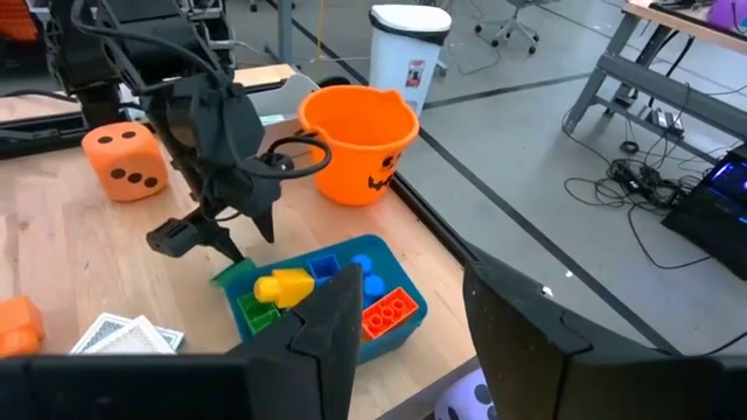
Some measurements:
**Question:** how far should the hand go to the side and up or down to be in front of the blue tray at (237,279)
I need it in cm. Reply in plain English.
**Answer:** To aim the arm at the blue tray at (237,279), jog it 15cm left and 15cm down.

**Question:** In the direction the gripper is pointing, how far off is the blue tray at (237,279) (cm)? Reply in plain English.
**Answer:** Depth-wise, along the approach, the blue tray at (237,279) lies in front of the fingers by 25cm.

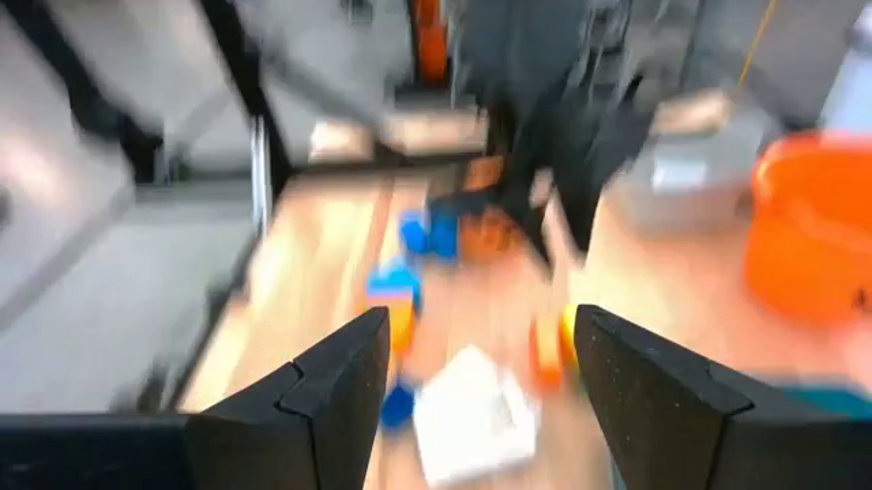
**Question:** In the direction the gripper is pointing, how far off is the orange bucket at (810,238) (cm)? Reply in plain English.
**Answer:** Depth-wise, along the approach, the orange bucket at (810,238) lies in front of the fingers by 25cm.

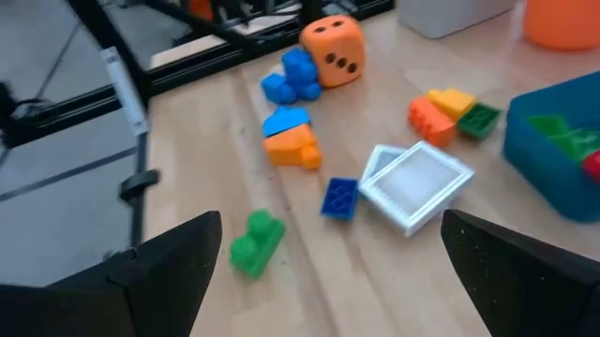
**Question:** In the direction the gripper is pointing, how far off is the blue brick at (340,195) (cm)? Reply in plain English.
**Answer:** Depth-wise, along the approach, the blue brick at (340,195) lies in front of the fingers by 21cm.

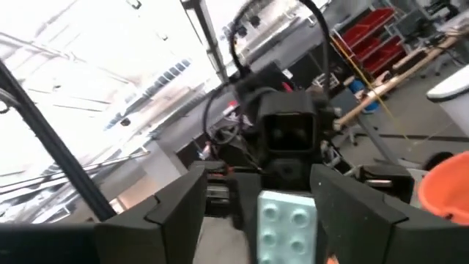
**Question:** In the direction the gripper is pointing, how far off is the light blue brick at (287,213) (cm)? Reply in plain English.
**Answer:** Depth-wise, along the approach, the light blue brick at (287,213) lies in front of the fingers by 1cm.

